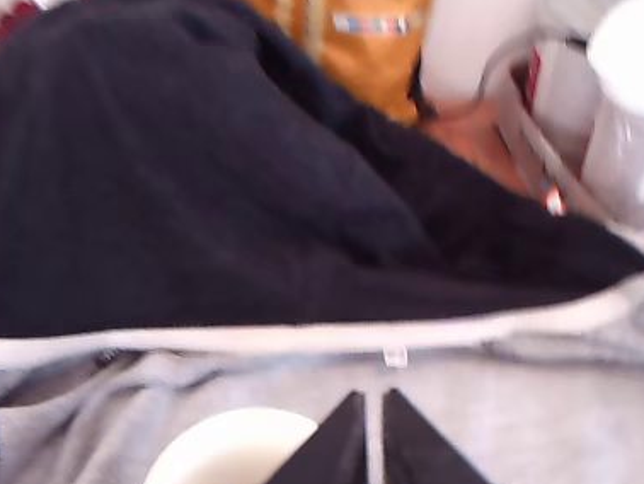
What's the range from the camera to the point at 2,466 in cm? Round it. Write numbers in words.

Thirty-five centimetres

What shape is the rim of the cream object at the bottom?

Its visible rim is rounded.

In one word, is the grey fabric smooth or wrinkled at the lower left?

Wrinkled

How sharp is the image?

Blurry and soft

Find the depth of the point at 564,16. (Unit: cm) Round it. Write numbers in words.

Fifty centimetres

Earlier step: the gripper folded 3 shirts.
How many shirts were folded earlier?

3 shirts

what is the distance from camera to the point at 479,208 minus the distance to the spot near 222,479
(Unit: cm) Round it. Write numbers in words.

Nineteen centimetres

